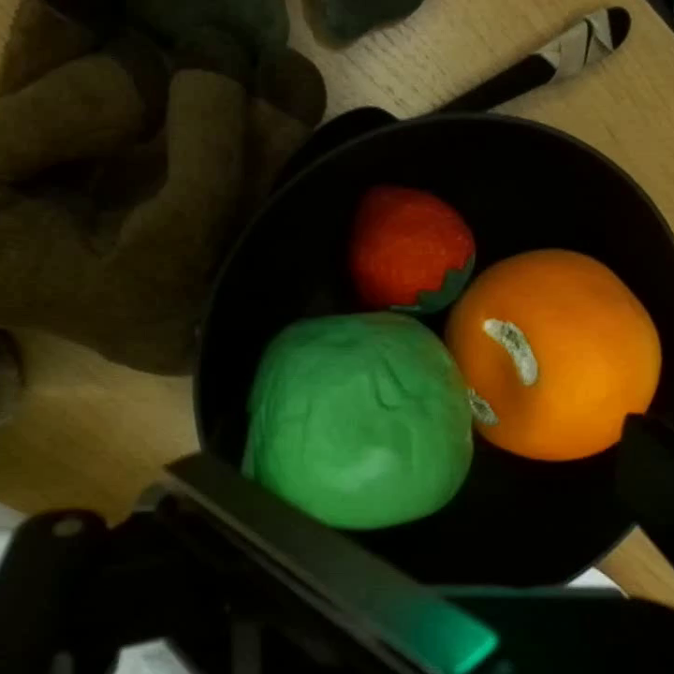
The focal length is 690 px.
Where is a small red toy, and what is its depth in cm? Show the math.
Position in the image: (412, 256)
Opposite edges: (351, 244), (473, 256)
Span in the image = √((473 − 351)² + (256 − 244)²) = 123 px
Physical span ≈ 4.2 cm
Depth = focal length × physical span / span in the image = 690 × 4.2 / 123 = 23.6 cm
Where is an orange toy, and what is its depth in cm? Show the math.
Position in the image: (553, 340)
Opposite edges: (523, 254), (592, 454)
Span in the image = √((592 − 523)² + (454 − 254)²) = 212 px
Physical span ≈ 6.8 cm
Depth = focal length × physical span / span in the image = 690 × 6.8 / 212 = 22.1 cm
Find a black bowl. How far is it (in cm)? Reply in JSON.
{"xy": [533, 520], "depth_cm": 26.8}
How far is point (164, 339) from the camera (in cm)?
23.3
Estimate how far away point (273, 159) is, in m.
0.244
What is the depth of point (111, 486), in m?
0.281
